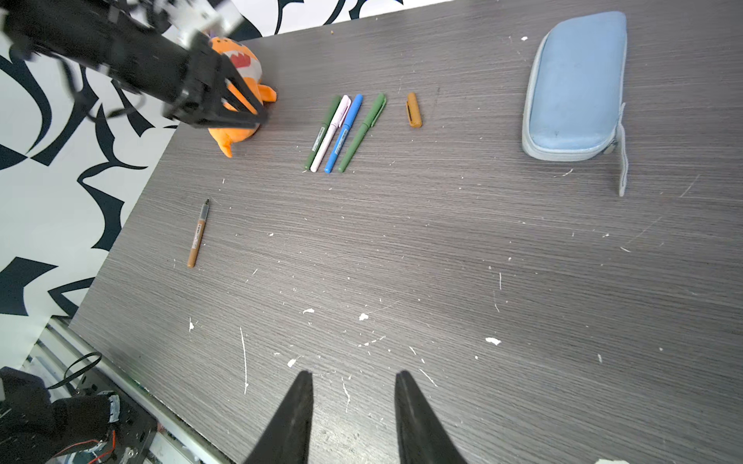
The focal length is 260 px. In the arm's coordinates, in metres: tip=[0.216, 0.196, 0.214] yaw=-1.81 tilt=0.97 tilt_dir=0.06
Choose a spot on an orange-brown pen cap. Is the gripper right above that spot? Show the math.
Orange-brown pen cap: at (414, 111)
Where the gripper would land: (431, 370)
Error right in the image ≈ 0.018 m, after correcting for the viewing angle (in raw pixels, the point is left of the landing spot)
Error up in the image ≈ 0.317 m
Image right, in the arm's axes = (cos(yaw), sin(yaw)) = (cos(-1.81), sin(-1.81)) = (-0.237, -0.972)
Image up, in the arm's axes = (-sin(yaw), cos(yaw)) = (0.972, -0.237)
Move = error right × image right + error up × image up = 0.018 × (-0.237, -0.972) + 0.317 × (0.972, -0.237) = (0.304, -0.093) m
Goal = tip + move = (0.216, 0.196) + (0.304, -0.093) = (0.520, 0.103) m
Length of the move = √(0.304² + (-0.093)²) = 0.318 m
Lined up (within 0.02 m)? 0.318 ≥ 0.02, so no
